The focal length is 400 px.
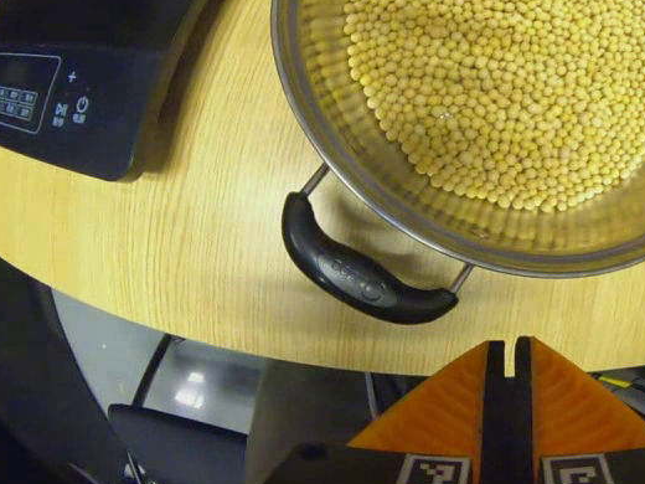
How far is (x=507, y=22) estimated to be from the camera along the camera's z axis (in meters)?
0.202

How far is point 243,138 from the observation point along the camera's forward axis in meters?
0.247

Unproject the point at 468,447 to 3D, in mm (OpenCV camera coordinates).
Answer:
(28, 58, 80)

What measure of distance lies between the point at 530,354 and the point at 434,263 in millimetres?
130

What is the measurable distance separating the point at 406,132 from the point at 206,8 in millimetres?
186

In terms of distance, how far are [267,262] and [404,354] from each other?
0.112m

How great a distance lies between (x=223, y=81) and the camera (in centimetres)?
24.3

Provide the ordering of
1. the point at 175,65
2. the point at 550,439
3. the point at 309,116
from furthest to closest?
the point at 175,65, the point at 309,116, the point at 550,439

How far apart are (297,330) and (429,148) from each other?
0.525 feet

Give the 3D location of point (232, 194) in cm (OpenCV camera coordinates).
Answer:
(-6.0, -3.1, 25.3)

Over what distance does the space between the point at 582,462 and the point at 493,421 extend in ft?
0.099

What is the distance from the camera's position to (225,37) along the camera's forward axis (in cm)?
23.9

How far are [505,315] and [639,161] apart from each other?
0.159 metres

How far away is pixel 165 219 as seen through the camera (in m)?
0.263

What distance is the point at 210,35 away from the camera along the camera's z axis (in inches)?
9.44

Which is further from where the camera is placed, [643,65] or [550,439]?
[643,65]

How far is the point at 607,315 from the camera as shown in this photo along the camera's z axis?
0.771ft

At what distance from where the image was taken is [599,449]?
64mm

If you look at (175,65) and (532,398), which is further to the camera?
(175,65)

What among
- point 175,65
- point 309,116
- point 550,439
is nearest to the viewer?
point 550,439

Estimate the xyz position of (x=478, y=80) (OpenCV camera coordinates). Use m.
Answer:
(0.092, -0.116, 0.213)

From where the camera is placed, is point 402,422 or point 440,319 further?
point 440,319

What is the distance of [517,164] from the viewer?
21.7cm
